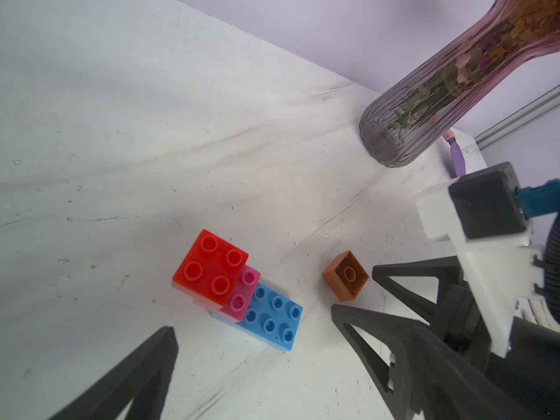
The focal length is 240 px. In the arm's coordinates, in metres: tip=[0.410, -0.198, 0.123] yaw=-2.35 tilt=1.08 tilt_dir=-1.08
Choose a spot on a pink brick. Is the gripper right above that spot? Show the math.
Pink brick: at (244, 295)
Spot straight below the gripper: (229, 347)
Error right in the image ≈ -0.004 m
Error up in the image ≈ 0.027 m
Image right, in the arm's axes = (cos(yaw), sin(yaw)) = (cos(-2.35), sin(-2.35)) = (-0.703, -0.711)
Image up, in the arm's axes = (-sin(yaw), cos(yaw)) = (0.711, -0.703)
Move = error right · image right + error up · image up = -0.004 · (-0.703, -0.711) + 0.027 · (0.711, -0.703) = (0.022, -0.016) m
New position = tip + move = (0.410, -0.198) + (0.022, -0.016) = (0.432, -0.214) m
Length of the move = √(0.022² + (-0.016)²) = 0.027 m
Lined up (within 0.02 m)? 0.027 ≥ 0.02, so no
